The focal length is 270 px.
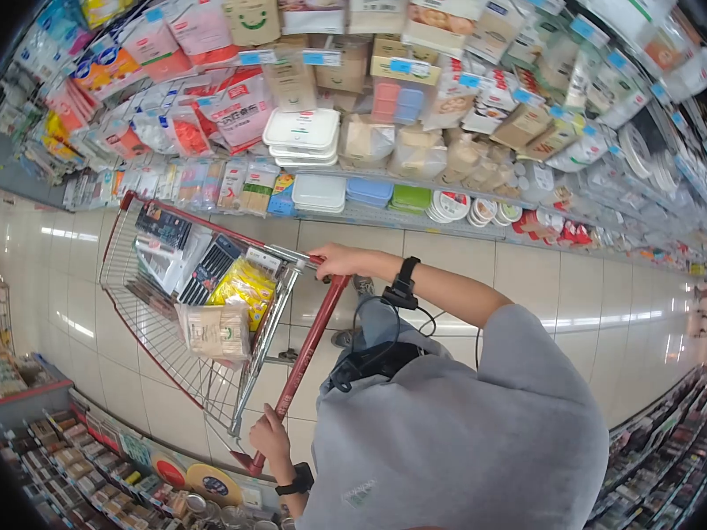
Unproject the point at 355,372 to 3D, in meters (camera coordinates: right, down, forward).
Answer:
(0.002, 0.208, 0.498)

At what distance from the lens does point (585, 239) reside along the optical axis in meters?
1.203

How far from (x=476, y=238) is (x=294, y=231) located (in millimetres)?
1075

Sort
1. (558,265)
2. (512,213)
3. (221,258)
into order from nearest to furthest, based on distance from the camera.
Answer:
(221,258) < (512,213) < (558,265)

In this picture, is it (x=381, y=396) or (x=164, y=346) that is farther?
(x=164, y=346)

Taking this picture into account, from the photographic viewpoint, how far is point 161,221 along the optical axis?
2.616 feet

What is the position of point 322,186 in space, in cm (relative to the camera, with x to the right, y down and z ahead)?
(-14.3, -36.3, 121.9)

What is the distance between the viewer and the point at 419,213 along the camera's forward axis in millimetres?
1341

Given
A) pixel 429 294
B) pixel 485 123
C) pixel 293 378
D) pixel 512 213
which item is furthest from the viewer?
pixel 512 213

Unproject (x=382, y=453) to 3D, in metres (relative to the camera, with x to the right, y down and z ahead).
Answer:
(0.030, 0.216, 0.255)

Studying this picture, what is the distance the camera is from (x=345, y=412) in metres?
0.385

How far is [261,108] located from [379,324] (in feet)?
2.732

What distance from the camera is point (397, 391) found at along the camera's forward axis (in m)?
0.364

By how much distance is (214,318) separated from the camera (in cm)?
74.1

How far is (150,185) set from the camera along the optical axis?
51.49 inches

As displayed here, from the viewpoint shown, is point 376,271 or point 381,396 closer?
point 381,396

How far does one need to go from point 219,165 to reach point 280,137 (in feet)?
2.241

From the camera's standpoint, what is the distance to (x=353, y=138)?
0.857 meters

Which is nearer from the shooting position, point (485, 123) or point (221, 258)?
point (485, 123)

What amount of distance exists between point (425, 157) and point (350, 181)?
0.429 m

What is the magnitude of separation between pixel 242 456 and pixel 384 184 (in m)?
1.130

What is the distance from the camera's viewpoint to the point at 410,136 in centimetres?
85.2

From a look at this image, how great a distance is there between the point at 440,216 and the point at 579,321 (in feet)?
4.982
